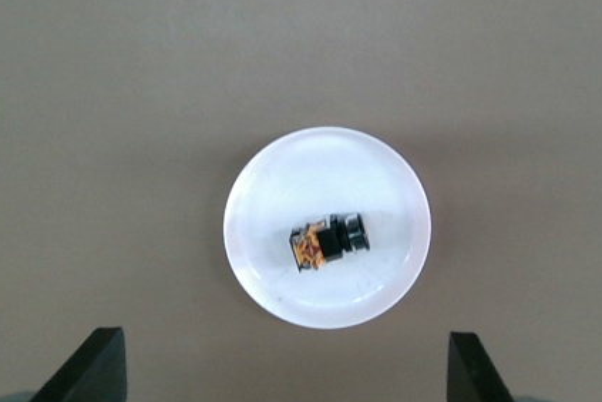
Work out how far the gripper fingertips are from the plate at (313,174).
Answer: 33.6 centimetres.
